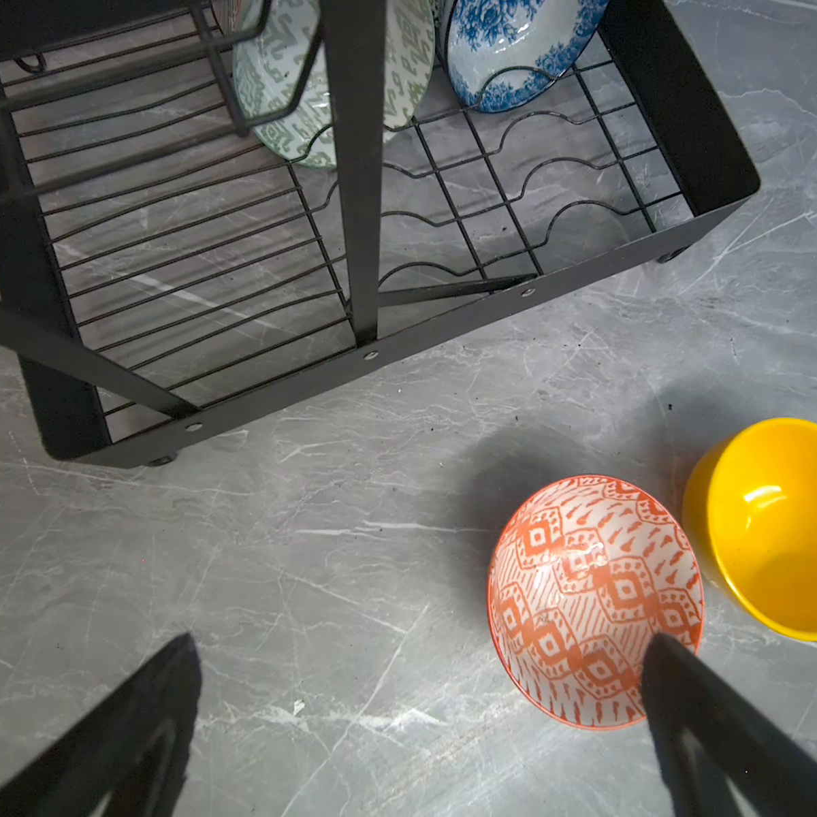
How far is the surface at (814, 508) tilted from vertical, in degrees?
Approx. 33°
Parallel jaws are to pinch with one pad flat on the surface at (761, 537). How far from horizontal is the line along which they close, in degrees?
Approx. 76°
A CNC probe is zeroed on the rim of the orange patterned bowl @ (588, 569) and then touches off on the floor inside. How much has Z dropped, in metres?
Approx. 0.046 m
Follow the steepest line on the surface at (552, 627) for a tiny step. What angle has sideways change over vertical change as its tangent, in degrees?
Approx. 70°
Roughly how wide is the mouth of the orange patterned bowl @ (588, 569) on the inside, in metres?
Approx. 0.108 m
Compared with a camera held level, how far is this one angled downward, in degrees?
Approx. 79°
